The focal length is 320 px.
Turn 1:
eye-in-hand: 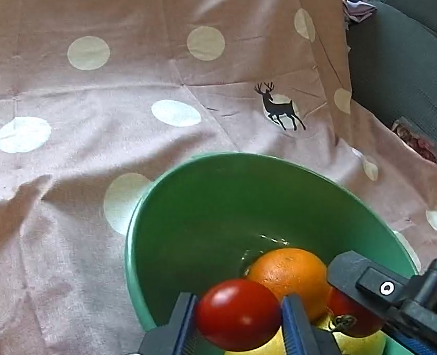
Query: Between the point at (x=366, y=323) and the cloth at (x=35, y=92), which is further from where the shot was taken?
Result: The cloth at (x=35, y=92).
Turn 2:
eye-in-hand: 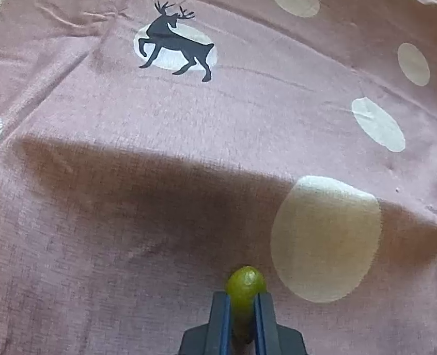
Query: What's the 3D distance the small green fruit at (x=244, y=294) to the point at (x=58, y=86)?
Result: 150 millimetres.
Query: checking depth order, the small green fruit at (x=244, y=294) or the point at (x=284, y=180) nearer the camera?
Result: The small green fruit at (x=244, y=294).
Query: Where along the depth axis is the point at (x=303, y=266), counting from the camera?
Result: 141 millimetres.
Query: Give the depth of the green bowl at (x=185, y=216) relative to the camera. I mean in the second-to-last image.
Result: 218 millimetres.
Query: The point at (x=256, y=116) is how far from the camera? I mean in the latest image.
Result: 201 millimetres.
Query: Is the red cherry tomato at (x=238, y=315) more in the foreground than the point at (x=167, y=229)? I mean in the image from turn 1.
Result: Yep.
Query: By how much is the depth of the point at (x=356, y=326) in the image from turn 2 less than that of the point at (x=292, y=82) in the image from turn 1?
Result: 391 millimetres.
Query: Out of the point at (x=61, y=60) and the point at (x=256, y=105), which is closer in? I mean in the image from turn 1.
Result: The point at (x=61, y=60).
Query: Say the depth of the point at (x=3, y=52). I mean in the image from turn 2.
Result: 177 millimetres.
